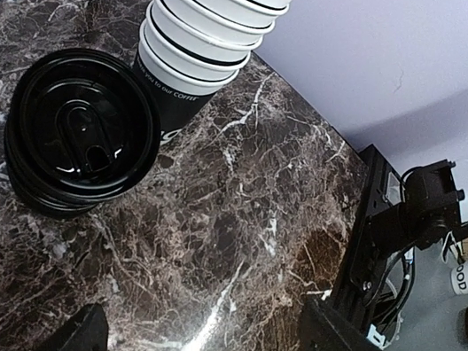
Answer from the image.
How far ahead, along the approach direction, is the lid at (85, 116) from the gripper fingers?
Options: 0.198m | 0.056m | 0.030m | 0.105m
0.105m
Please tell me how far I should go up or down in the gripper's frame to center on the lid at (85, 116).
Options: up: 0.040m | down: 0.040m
up: 0.040m
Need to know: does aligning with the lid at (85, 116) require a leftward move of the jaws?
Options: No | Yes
Yes
